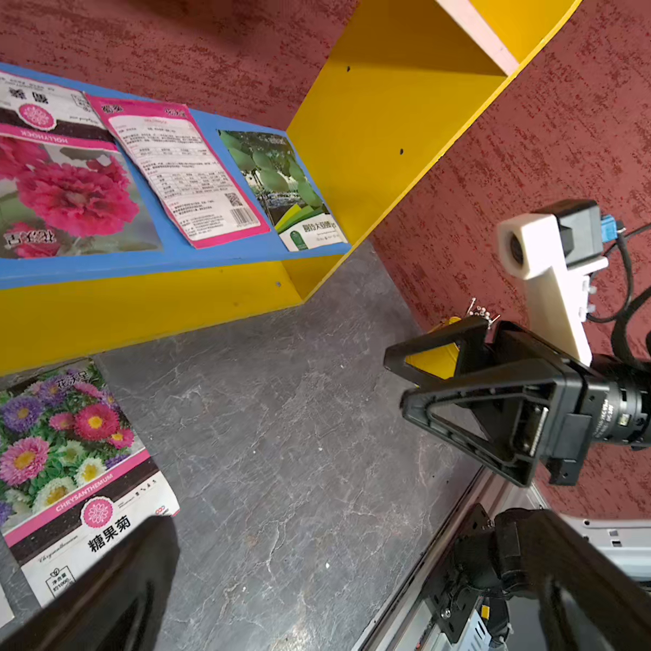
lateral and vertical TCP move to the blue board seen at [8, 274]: Left: 22.0cm, then up: 0.8cm.
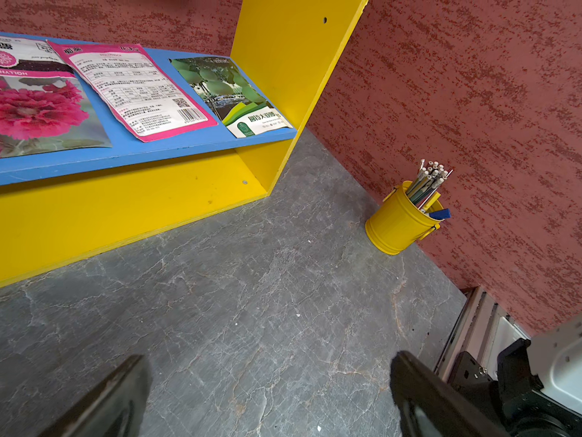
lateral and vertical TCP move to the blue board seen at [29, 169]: Left: 18.5cm, then up: 3.5cm.
